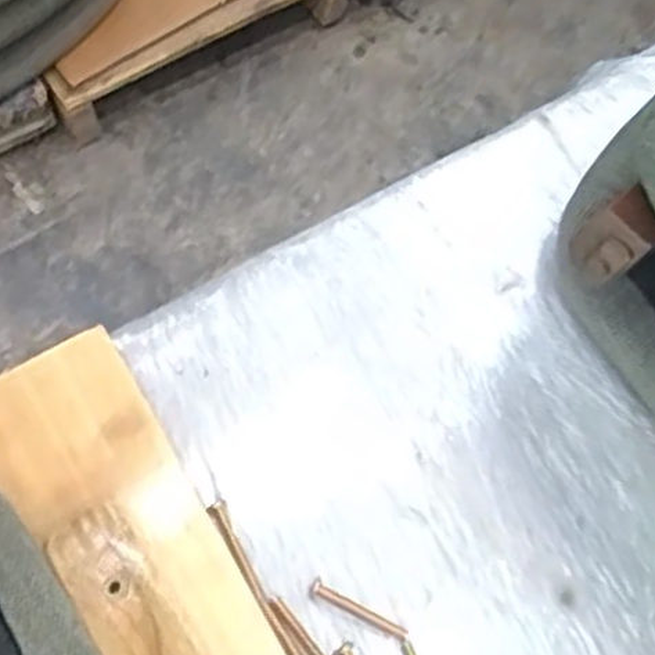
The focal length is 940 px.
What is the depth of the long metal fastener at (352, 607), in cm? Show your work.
Endpoints: (310, 586), (406, 638)
True span: about 5.4 cm
Apparent span = sqrt((406 - 310)^2 + (638 - 586)^2) = 109 px
Distance = focal length * true span / apparent span = 940 * 5.4 / 109 = 46.6 cm
